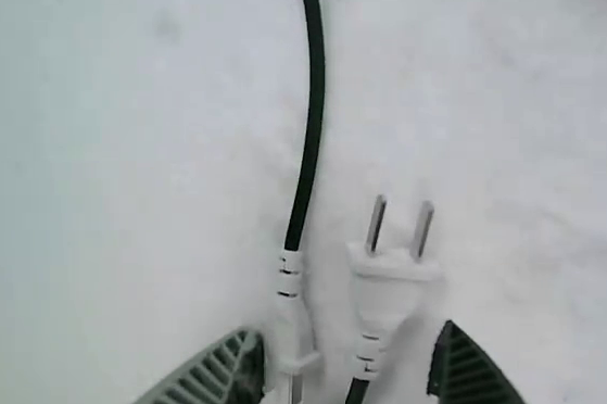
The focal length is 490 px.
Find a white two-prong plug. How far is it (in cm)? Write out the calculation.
Position in the image: (391, 277)
Edges: (352, 289), (425, 285)
Apparent size = sqrt((425 - 352)^2 + (289 - 285)^2) = 73 px
Physical size ≈ 1.9 cm
Distance from the camera = focal length * physical size / apparent size = 490 * 1.9 / 73 = 12.8 cm
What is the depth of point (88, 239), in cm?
21.3
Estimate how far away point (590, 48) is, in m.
0.10
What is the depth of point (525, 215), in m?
0.12
